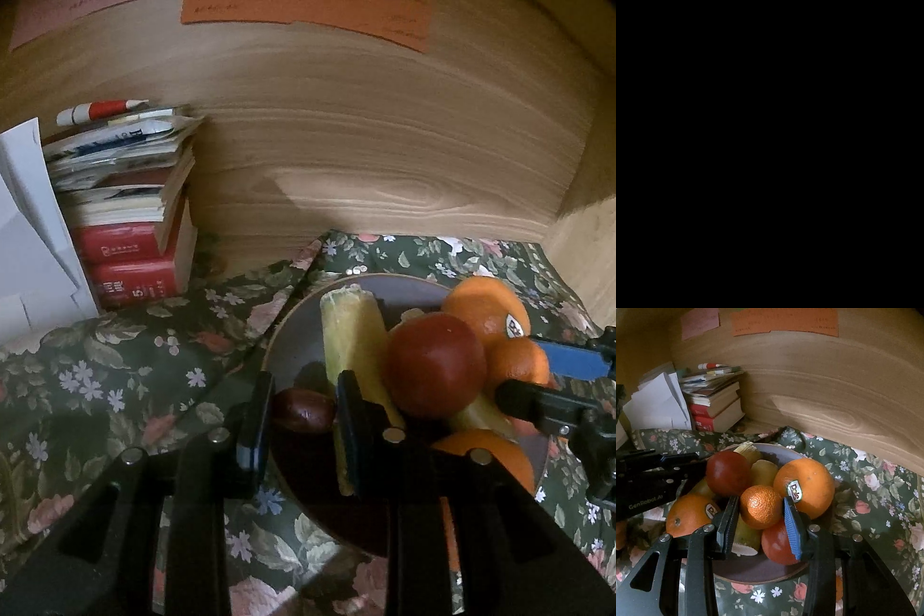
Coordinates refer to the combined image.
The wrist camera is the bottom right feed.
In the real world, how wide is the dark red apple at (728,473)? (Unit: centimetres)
4.4 centimetres
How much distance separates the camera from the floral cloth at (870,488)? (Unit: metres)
0.190 metres
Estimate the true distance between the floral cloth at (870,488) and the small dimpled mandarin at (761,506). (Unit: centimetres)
20.2 centimetres
